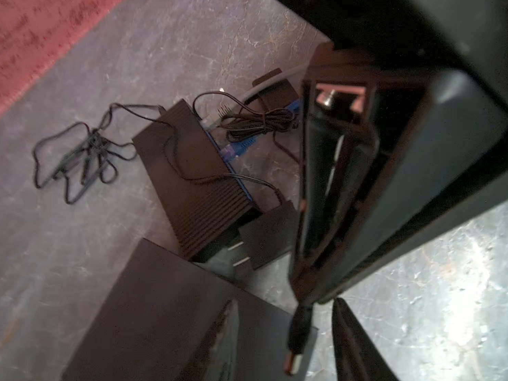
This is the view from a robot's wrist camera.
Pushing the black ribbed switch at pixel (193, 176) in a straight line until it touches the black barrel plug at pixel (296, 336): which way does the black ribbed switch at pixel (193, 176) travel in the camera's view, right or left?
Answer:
right
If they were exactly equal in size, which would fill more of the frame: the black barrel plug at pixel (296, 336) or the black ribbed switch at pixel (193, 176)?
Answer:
the black barrel plug
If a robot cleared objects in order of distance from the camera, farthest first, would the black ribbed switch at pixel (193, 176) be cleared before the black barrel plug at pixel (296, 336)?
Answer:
yes
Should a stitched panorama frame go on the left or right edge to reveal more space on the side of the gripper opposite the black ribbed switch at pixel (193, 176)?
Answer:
right
